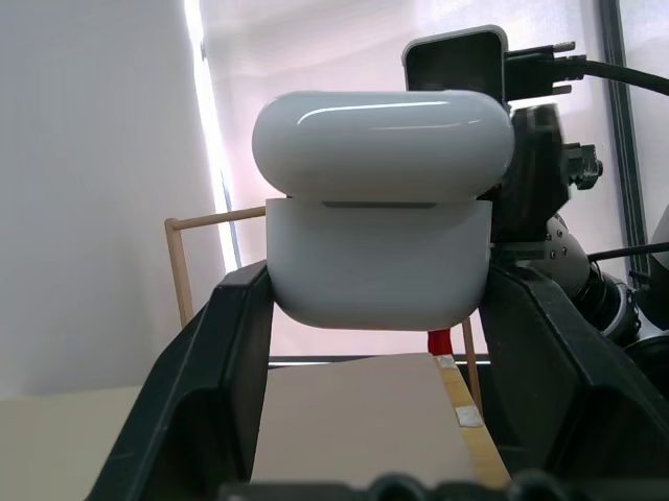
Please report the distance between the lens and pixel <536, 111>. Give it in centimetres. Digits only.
14.7
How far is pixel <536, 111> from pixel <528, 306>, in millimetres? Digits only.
103
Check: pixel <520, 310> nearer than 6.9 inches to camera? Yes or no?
yes
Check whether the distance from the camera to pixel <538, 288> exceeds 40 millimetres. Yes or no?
yes
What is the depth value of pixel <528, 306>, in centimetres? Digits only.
7.3
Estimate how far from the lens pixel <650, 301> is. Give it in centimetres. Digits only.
28.5
